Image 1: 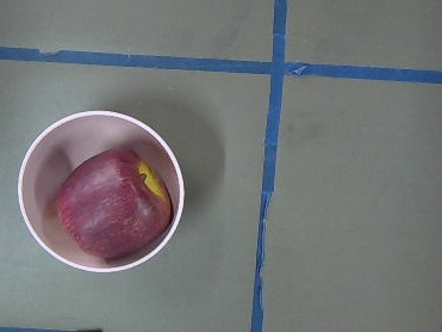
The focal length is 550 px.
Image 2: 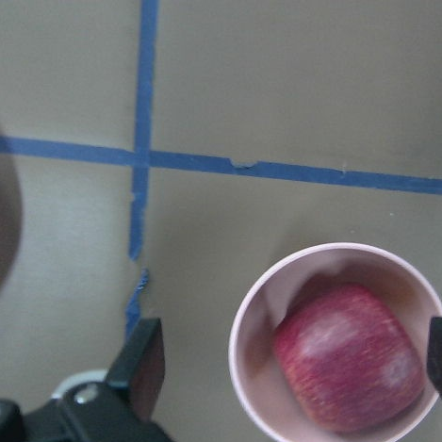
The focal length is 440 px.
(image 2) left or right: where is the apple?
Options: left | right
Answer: right
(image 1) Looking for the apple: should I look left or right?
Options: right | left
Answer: left
